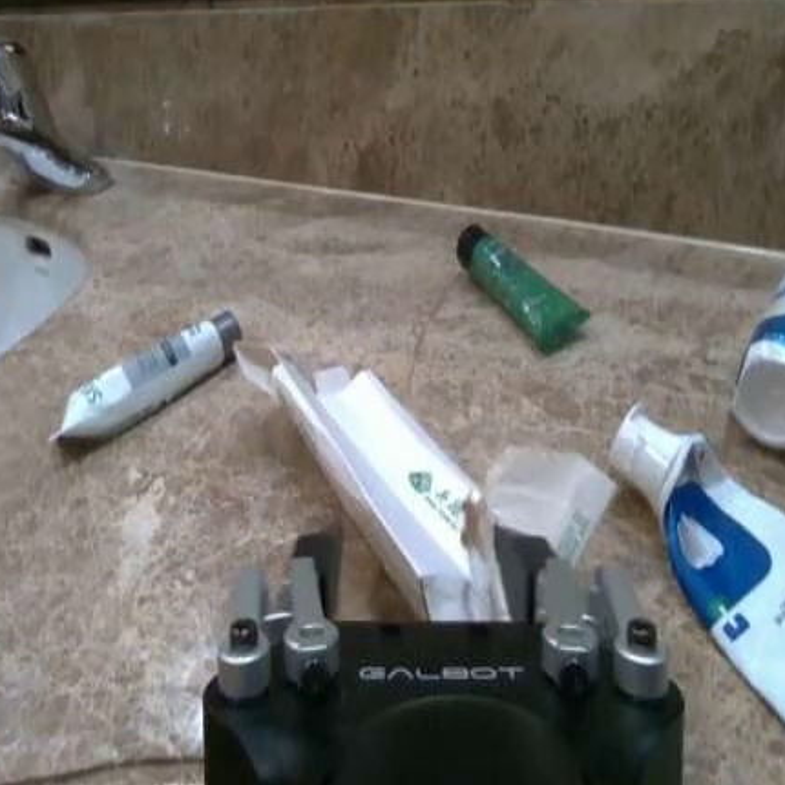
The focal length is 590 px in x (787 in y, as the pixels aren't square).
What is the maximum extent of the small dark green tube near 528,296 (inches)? 3.8in
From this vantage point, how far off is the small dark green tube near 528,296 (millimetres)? 363mm
